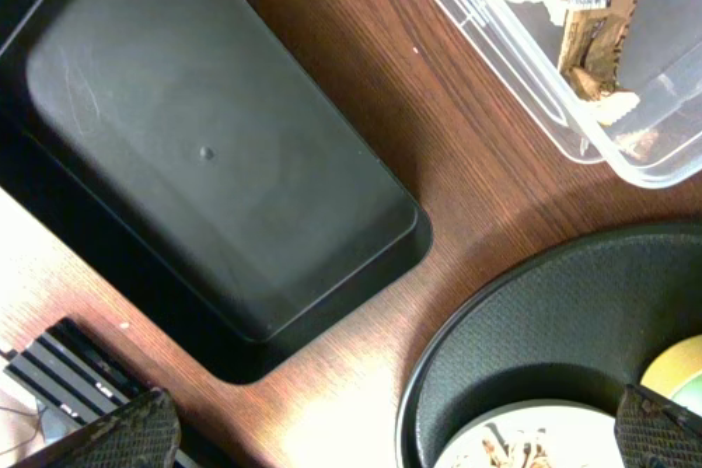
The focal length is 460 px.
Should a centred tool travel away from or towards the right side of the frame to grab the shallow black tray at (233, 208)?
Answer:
away from
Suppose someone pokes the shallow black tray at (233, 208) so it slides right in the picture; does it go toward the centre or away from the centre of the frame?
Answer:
toward the centre
